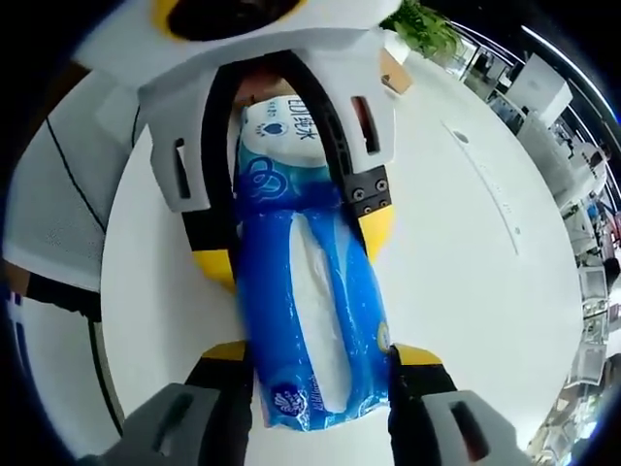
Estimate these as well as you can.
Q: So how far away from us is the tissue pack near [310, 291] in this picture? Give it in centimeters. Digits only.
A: 9.7
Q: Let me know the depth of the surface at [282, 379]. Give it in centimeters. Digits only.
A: 8.2
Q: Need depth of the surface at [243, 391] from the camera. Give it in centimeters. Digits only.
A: 6.2
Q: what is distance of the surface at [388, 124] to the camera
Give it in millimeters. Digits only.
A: 72
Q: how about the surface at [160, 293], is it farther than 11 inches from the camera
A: No.
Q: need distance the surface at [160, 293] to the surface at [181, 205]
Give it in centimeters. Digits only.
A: 11.9
